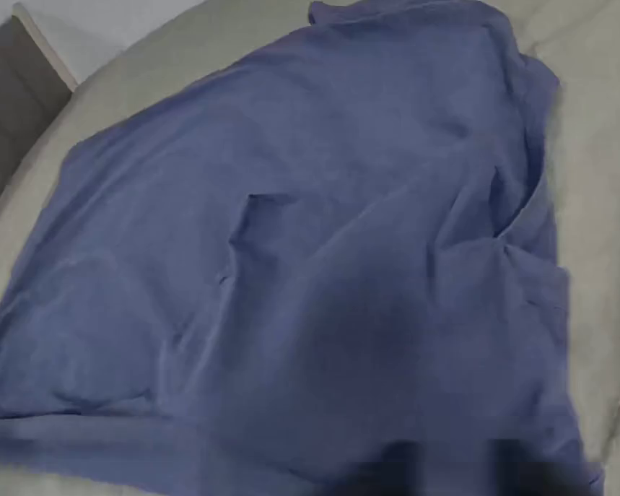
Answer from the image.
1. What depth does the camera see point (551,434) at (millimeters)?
132 mm
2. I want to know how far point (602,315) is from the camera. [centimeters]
15 cm
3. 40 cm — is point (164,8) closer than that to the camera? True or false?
False
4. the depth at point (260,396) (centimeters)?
19 cm
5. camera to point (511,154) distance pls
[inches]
9 in
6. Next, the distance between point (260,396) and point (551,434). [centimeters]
14 cm
